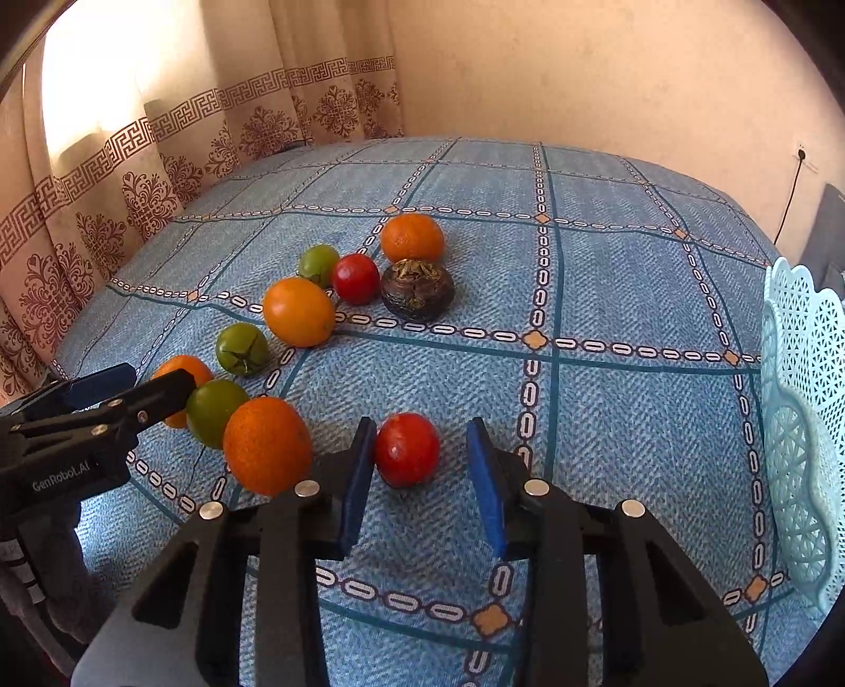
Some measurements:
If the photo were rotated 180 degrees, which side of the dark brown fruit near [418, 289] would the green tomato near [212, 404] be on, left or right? right
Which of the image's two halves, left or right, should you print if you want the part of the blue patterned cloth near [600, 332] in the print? right
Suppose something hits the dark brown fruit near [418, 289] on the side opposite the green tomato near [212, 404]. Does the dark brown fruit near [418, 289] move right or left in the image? left
